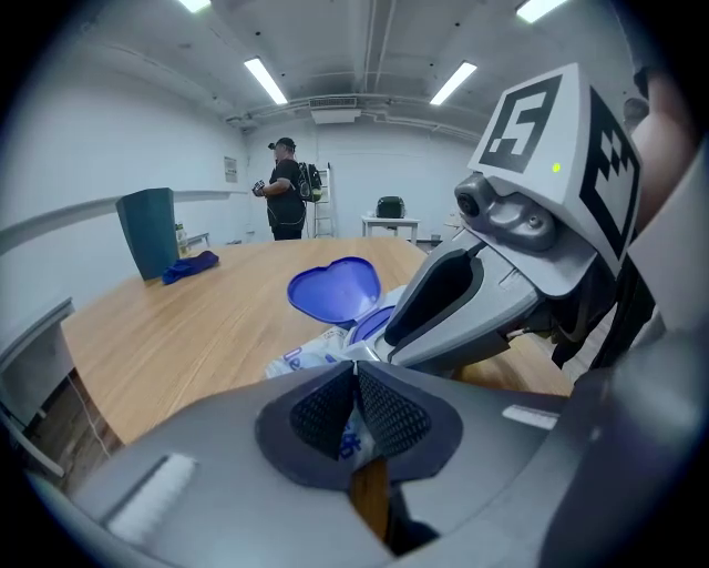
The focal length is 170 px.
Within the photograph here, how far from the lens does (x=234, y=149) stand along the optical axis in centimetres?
262.5

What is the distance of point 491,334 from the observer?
60mm

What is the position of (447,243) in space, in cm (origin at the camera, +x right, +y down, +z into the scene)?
(7.4, -2.8, 12.1)

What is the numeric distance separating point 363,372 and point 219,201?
12.903 ft

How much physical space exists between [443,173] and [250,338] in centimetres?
460.2

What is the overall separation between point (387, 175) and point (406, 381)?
4.099m

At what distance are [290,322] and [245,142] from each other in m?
5.030

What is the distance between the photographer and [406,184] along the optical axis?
3405 mm

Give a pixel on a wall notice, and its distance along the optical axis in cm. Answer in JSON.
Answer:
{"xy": [229, 169], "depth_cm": 265.1}

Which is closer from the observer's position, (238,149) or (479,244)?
(479,244)

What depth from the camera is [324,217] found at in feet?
12.077

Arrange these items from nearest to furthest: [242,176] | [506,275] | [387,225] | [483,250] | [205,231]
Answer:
[506,275]
[483,250]
[387,225]
[205,231]
[242,176]

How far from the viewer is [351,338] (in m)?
0.134

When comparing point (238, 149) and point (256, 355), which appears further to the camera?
point (238, 149)

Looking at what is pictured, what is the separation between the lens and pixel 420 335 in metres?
0.094

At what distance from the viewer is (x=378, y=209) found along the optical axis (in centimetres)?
177.4

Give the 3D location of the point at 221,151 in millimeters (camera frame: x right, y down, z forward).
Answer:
(-2613, -2514, 2268)

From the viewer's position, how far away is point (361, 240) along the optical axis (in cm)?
65.4
